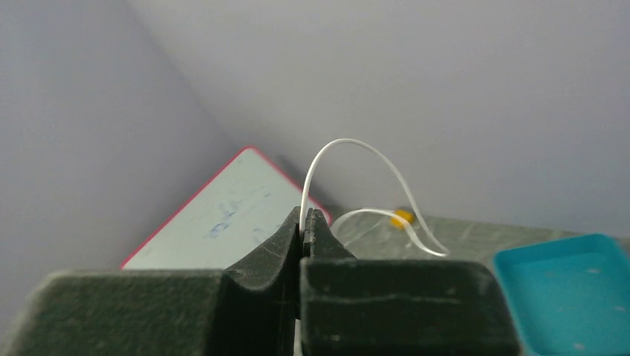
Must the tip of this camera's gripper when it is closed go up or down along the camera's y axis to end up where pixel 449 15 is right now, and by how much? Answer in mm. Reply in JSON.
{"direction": "up", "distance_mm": 246}

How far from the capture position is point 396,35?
50.9 cm

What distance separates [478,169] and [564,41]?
25.9 cm

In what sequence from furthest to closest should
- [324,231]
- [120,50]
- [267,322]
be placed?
[120,50]
[324,231]
[267,322]

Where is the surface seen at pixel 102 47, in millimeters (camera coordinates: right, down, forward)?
(-483, -286, 704)

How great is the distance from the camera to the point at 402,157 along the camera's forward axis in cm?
68.7

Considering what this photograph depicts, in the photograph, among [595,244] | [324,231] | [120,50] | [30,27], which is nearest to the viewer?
[324,231]

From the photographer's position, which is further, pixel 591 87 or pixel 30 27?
pixel 30 27

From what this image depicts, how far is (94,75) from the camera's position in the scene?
695mm

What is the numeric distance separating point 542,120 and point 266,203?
595mm

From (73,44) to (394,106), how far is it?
67.2 cm

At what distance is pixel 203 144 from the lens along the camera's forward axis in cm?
90.6

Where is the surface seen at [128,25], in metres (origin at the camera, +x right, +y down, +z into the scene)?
(-0.449, -0.354, 0.747)

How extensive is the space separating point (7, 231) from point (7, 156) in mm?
137

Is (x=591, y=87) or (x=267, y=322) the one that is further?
(x=591, y=87)

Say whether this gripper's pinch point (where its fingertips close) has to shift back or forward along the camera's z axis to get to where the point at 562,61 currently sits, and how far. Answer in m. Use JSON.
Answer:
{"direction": "forward", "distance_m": 0.276}

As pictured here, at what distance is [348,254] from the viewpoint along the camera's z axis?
0.293ft

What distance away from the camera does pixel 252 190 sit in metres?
0.809

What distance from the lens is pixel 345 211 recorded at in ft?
2.975

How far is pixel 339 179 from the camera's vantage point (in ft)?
2.785

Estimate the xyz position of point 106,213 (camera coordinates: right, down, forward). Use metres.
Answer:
(-0.481, 0.084, 0.717)

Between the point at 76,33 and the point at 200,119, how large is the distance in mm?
324

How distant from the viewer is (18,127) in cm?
60.1

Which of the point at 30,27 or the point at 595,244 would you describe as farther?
the point at 30,27

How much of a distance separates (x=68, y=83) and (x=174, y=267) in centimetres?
44.5

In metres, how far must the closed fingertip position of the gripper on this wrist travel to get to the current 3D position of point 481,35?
0.438

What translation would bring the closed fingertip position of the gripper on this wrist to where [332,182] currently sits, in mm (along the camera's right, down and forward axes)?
(37, -4, 722)
